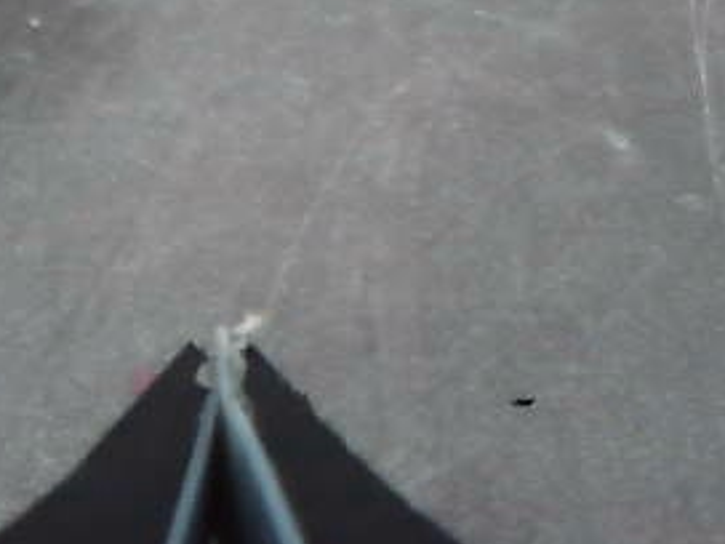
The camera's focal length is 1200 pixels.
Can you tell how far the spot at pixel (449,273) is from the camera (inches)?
13.1 in

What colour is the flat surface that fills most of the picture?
The surface is grey.

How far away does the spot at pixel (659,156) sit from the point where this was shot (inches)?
15.0 in

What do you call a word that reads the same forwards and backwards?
A palindrome

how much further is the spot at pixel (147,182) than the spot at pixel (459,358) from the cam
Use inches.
2.1 in

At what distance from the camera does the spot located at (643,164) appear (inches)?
14.8 in

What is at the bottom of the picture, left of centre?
It looks like the dark, pointed jaws of the gripper, with pale edges running between them.

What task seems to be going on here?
No clear task can be made out, as the gripper is just over a mostly bare surface.

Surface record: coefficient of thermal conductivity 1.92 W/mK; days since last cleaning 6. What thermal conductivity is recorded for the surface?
The recorded thermal conductivity of the surface is 1.92 W/mK.

